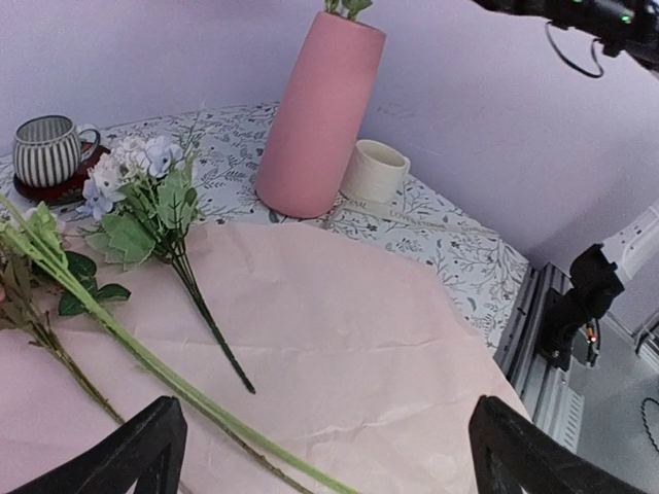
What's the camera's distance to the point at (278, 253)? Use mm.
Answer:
418 millimetres from the camera.
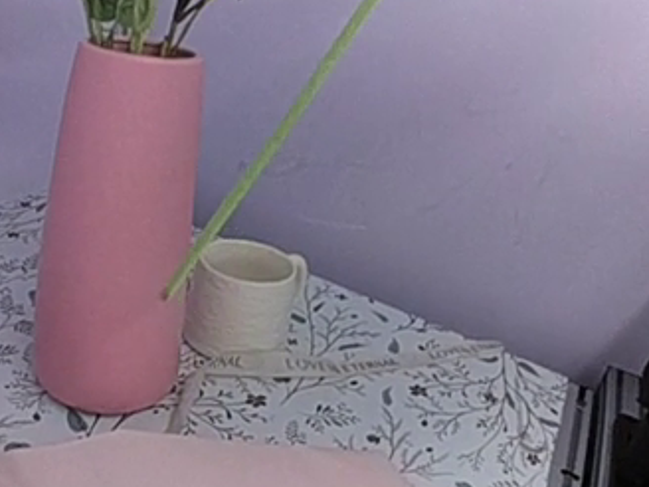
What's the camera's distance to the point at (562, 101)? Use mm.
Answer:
695 millimetres from the camera.
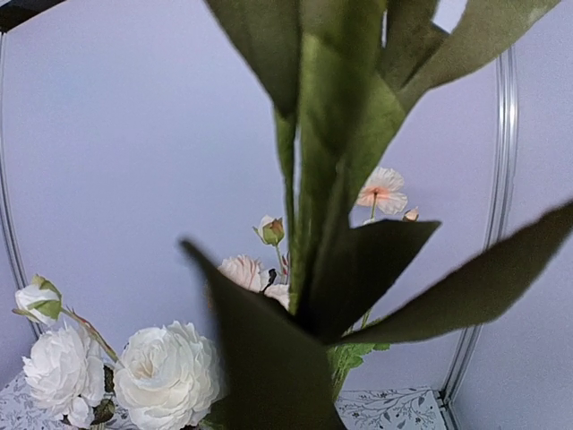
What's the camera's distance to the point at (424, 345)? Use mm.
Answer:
590 millimetres from the camera.
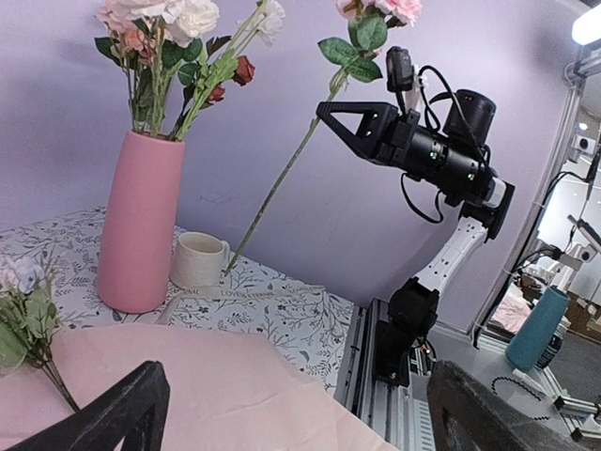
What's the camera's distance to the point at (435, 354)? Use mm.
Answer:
588 millimetres from the camera.
